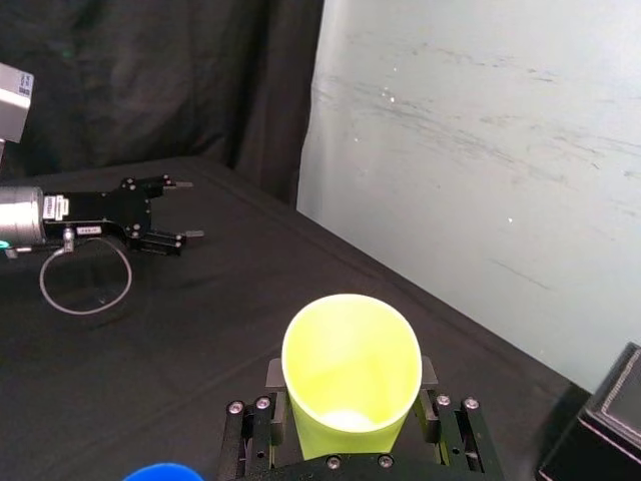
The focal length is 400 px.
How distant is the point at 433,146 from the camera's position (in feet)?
2.563

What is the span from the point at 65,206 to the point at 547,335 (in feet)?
2.487

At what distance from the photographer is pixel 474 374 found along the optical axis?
1.429 ft

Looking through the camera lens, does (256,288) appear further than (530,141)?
No

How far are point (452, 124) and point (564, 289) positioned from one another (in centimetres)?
35.2

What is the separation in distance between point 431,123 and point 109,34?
0.609m

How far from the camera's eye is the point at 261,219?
2.243 feet

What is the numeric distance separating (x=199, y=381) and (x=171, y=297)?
0.453 ft

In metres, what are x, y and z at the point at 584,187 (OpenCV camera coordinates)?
(0.400, -0.091, 0.602)

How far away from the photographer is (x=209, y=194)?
2.429 ft

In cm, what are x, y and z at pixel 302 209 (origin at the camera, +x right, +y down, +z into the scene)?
(-6.2, -10.8, 115.3)

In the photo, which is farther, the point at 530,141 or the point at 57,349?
the point at 530,141

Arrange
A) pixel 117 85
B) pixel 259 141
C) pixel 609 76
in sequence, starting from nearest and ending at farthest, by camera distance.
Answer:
pixel 609 76
pixel 117 85
pixel 259 141

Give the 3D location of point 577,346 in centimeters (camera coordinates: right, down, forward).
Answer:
(43.5, 17.1, 67.1)

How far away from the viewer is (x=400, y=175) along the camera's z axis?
0.861 meters

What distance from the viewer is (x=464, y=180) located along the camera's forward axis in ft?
2.458

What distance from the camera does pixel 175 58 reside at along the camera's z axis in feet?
2.482

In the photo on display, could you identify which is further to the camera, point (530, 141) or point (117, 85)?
point (117, 85)

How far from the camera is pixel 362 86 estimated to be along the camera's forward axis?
2.869 ft

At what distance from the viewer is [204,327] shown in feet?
1.478

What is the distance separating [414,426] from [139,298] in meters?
0.344

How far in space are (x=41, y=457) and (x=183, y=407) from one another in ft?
0.357

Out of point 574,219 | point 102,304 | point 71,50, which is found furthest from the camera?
point 71,50
